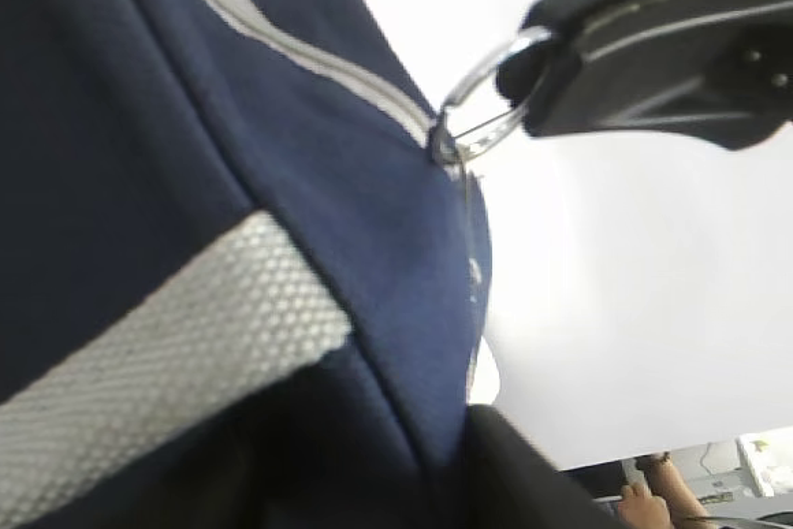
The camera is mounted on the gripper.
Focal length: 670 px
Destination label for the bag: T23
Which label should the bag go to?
Label T23
Need to align with the grey webbing handle at (152,382): what's my horizontal and vertical correction? Report lengths in millimetres. Leave out the unit. Count right and up as positive.
[-29, +33]
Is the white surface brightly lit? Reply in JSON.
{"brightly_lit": true}
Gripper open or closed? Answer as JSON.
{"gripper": "open"}
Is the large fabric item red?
No, it is navy blue.
